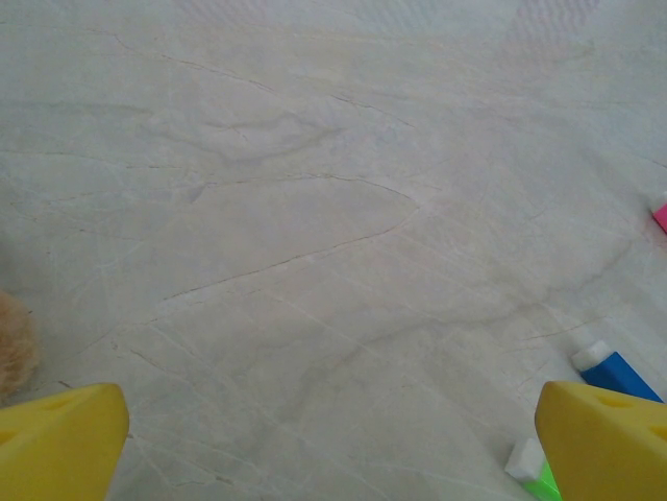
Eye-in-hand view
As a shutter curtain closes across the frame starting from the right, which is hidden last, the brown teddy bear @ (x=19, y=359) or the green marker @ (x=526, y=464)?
The brown teddy bear.
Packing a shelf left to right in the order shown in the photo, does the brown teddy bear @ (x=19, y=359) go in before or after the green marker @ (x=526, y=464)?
Before.
